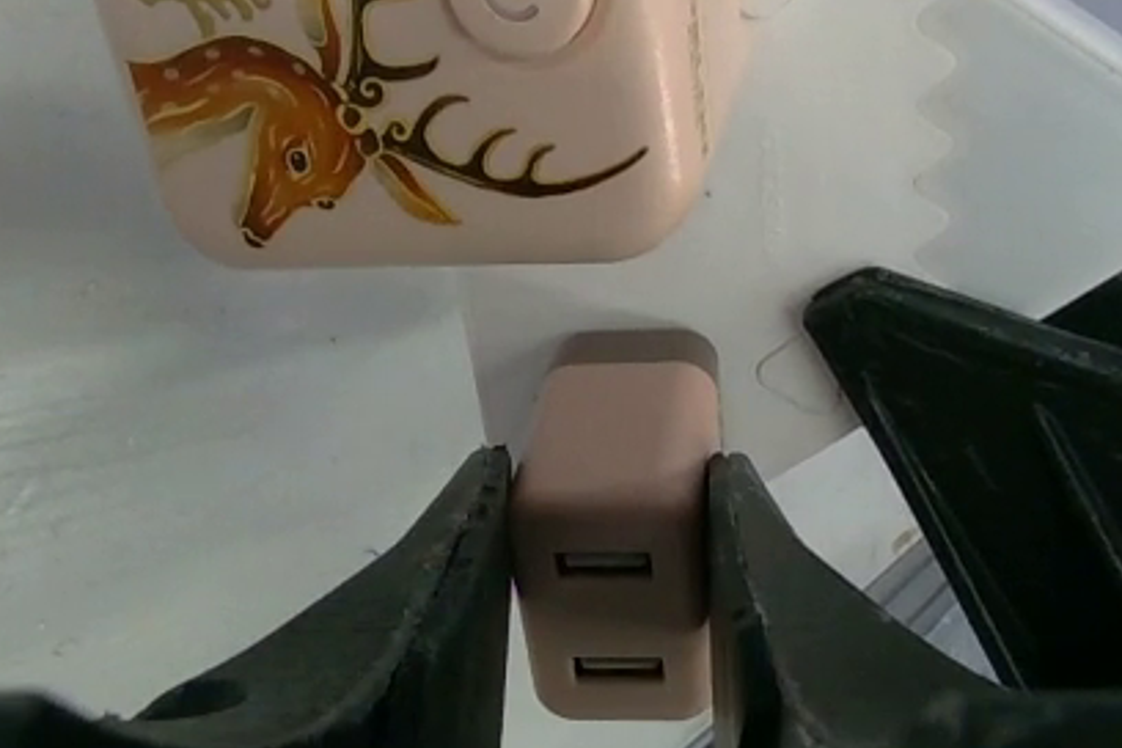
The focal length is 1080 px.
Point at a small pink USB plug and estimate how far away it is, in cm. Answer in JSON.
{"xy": [609, 488], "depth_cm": 12.9}
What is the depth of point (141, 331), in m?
0.217
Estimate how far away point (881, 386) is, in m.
0.163
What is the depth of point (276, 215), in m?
0.108
